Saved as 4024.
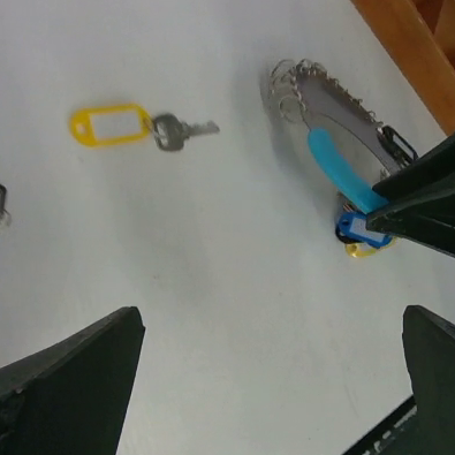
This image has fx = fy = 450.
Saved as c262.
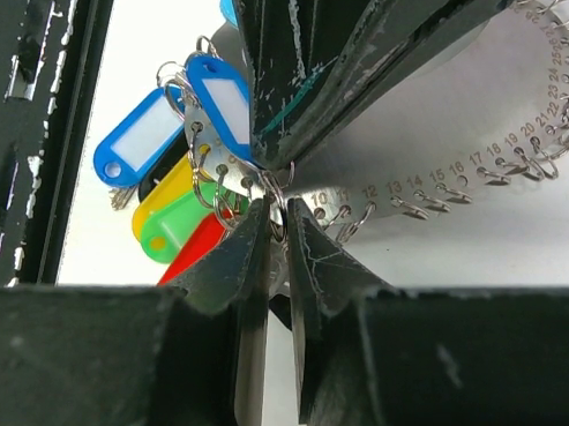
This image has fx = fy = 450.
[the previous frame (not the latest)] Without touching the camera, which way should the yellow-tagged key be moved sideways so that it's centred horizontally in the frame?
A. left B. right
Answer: B.
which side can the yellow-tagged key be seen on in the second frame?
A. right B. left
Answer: B.
